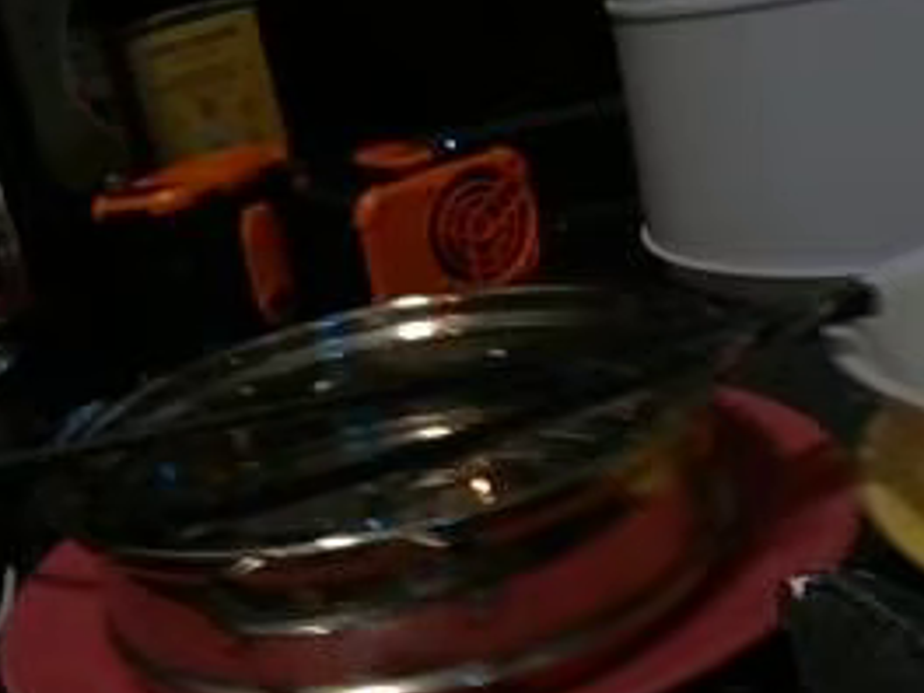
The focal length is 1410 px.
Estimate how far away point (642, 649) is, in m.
0.29
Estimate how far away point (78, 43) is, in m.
0.65
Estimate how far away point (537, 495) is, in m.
0.28
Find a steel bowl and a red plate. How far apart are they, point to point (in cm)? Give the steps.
Steel bowl: at (435, 593), depth ≈ 28.0 cm
Red plate: at (68, 680), depth ≈ 33.5 cm
Offset in the image plane ≈ 8.6 cm
Depth offset = 33.5 - 28.0 = 5.5 cm
Total distance = sqrt(offset in the image plane^2 + depth offset^2) = sqrt(8.6^2 + 5.5^2) = 10.2 cm
